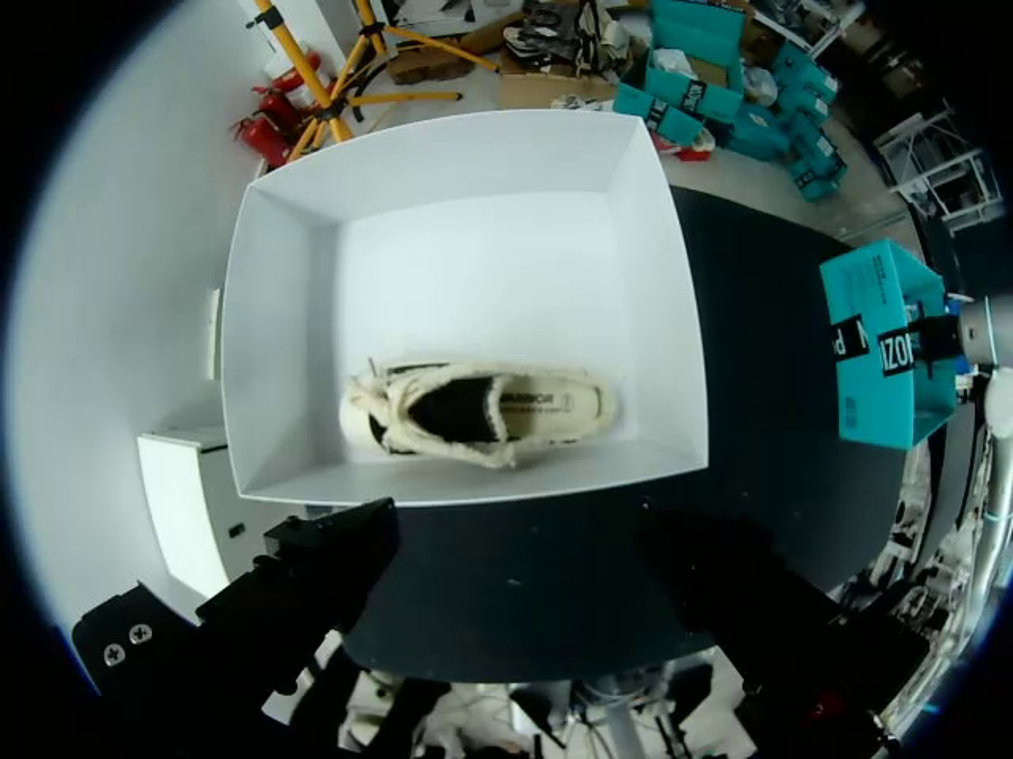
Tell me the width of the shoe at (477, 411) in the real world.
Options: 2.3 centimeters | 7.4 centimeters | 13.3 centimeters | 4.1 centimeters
7.4 centimeters
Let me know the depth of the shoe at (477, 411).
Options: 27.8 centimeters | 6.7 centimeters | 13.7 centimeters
27.8 centimeters
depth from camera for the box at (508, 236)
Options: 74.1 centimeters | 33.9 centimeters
33.9 centimeters
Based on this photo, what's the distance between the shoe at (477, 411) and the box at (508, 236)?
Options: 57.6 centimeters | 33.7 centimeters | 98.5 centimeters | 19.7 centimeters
19.7 centimeters
